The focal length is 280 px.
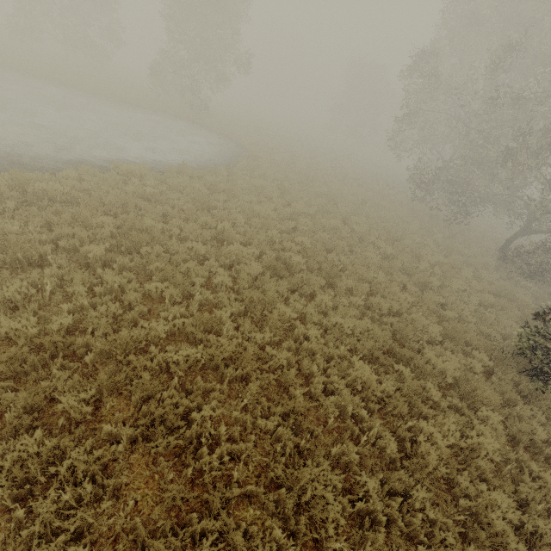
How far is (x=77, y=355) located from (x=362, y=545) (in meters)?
5.45

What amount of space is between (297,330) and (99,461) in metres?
4.38

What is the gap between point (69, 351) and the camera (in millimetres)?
4832

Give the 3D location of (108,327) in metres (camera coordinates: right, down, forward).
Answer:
(-3.26, 1.01, 5.36)

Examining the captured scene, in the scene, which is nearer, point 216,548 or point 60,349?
point 216,548

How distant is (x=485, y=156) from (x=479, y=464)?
20515 millimetres

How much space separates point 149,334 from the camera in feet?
18.3

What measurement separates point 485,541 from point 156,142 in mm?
21029

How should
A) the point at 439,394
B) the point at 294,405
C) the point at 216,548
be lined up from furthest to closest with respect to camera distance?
the point at 439,394, the point at 294,405, the point at 216,548

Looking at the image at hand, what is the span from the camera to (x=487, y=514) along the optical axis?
4480mm

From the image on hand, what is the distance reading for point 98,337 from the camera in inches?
196

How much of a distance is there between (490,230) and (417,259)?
16.8m

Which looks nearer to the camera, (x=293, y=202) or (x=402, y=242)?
(x=402, y=242)

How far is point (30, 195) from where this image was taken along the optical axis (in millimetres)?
7902

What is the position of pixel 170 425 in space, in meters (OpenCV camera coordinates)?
(-1.70, 2.43, 4.45)

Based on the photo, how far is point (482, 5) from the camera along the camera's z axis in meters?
19.7

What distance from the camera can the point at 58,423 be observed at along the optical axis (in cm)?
390

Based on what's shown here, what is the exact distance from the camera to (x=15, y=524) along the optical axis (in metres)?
3.19

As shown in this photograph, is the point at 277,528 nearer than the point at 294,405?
Yes

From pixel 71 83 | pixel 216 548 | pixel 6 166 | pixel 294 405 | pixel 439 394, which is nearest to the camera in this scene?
pixel 216 548

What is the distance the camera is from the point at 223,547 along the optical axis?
3.57 metres

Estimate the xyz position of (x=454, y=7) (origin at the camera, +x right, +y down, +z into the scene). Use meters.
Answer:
(13.80, -20.72, 21.28)
